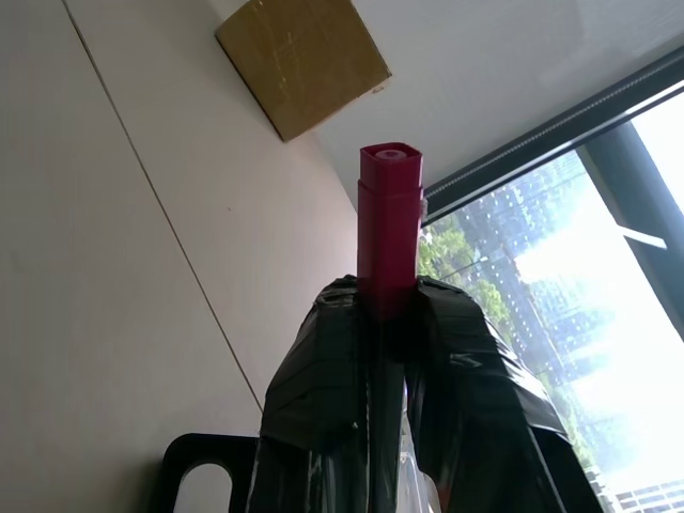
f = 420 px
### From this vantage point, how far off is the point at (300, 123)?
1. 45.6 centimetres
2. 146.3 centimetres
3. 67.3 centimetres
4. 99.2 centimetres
1

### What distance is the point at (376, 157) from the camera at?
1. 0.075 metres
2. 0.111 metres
1

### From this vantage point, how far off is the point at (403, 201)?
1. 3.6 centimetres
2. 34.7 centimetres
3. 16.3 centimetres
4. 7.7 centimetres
4

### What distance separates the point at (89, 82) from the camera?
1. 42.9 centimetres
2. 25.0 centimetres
2

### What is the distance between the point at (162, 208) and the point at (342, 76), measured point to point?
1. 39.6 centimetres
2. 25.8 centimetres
2

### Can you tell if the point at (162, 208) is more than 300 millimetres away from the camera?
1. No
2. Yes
1

